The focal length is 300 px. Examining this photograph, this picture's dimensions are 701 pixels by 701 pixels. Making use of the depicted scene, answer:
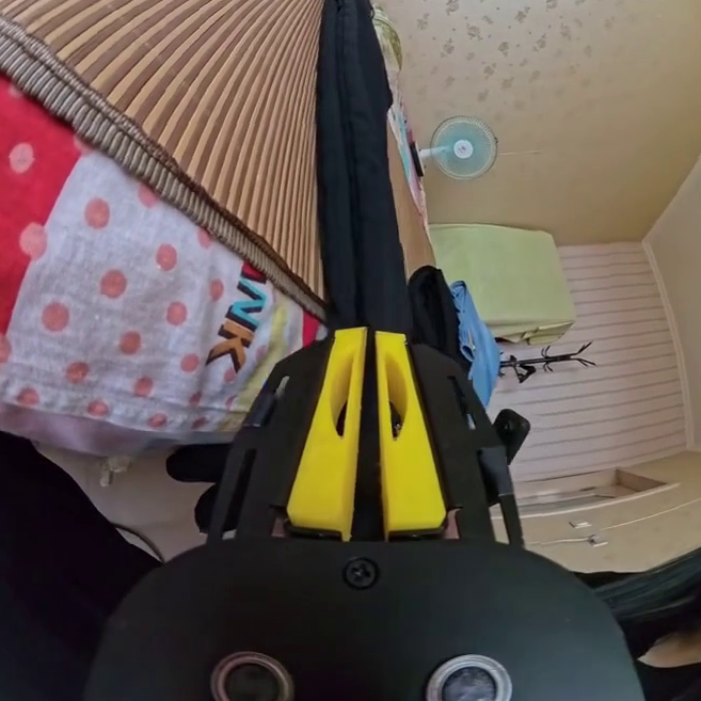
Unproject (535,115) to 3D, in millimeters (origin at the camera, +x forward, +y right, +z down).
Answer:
(1388, 1202, -1575)

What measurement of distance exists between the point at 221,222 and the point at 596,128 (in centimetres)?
263.1

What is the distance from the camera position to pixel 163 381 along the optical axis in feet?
0.484

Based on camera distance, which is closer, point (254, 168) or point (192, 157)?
point (192, 157)

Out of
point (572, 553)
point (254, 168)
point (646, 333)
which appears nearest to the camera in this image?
point (254, 168)

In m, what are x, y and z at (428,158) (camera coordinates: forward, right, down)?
(1.653, 0.481, -1.233)

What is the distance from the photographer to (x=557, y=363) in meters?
2.530

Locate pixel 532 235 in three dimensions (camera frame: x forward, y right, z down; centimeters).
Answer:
(245.8, 176.3, -112.4)

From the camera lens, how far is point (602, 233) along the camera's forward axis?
2358 mm

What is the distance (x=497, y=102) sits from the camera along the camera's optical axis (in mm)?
1370

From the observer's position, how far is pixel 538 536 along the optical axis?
134.6cm

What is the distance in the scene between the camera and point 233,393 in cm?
19.5

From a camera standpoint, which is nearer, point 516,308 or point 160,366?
point 160,366

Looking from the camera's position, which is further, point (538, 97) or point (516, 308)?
point (516, 308)

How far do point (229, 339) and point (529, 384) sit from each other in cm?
302.3

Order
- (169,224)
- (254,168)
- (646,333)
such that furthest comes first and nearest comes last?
(646,333)
(254,168)
(169,224)

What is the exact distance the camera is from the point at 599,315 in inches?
97.12

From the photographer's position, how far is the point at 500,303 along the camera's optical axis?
7.796 feet

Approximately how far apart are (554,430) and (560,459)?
317mm

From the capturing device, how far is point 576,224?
2.314 meters

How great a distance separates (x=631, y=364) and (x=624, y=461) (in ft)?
3.407

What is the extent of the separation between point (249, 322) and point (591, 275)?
143.17 inches

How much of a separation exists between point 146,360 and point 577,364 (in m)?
3.337
